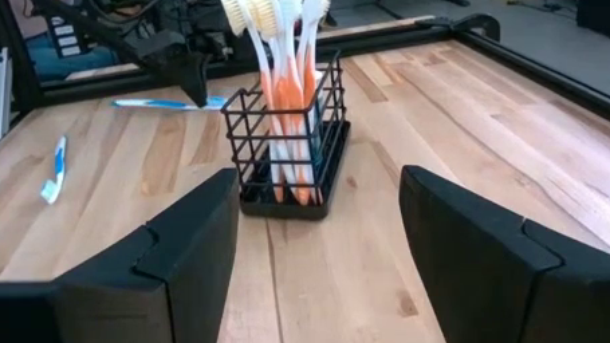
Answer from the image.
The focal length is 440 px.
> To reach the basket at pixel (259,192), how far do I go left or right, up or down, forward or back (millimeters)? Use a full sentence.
Reaching the basket means the fingers travel 35 mm to the left, 146 mm down and 243 mm forward.
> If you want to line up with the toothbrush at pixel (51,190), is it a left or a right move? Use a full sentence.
Aligning the TCP with the toothbrush at pixel (51,190) requires a shift to the left.
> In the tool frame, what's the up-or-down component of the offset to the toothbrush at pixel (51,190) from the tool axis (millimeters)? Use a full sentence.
In the tool frame, the up-or-down offset from the tool line to the toothbrush at pixel (51,190) is 173 mm down.
